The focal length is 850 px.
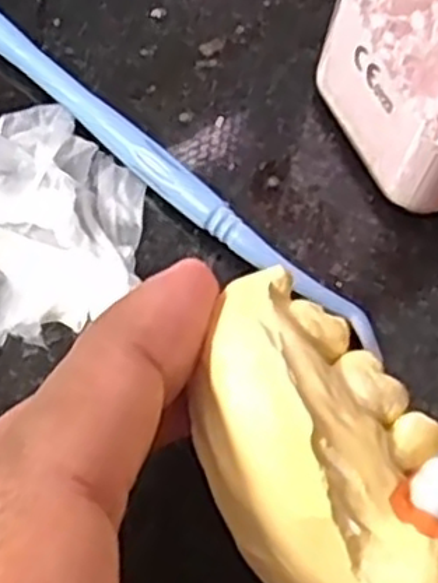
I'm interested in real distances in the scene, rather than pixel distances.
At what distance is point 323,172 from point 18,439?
0.324 ft

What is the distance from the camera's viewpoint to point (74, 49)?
0.176m

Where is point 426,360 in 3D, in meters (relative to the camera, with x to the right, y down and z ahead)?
(0.036, 0.012, 0.151)

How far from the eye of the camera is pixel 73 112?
16.4cm

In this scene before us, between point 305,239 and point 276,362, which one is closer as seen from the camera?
point 276,362

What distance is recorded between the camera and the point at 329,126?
0.171m

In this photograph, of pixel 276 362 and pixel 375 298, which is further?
pixel 375 298

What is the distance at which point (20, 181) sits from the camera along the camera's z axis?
0.155 m

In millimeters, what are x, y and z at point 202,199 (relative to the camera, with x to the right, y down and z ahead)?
(-3, -17, 155)

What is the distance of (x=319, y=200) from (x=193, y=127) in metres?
0.029

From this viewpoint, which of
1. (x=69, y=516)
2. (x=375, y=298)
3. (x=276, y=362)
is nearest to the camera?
(x=69, y=516)

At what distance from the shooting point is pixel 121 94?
17.1cm

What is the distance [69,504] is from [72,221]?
7.9 centimetres

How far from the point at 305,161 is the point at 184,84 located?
30 mm

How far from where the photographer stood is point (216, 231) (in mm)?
154

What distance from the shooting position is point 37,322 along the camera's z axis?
143 millimetres

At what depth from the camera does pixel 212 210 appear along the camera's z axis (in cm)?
15.5

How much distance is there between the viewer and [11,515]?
3.07 inches

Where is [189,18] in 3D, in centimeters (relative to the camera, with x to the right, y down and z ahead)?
(-0.7, -6.0, 18.4)

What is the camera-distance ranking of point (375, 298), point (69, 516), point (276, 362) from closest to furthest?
point (69, 516) < point (276, 362) < point (375, 298)

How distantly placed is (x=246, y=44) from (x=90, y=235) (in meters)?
0.060
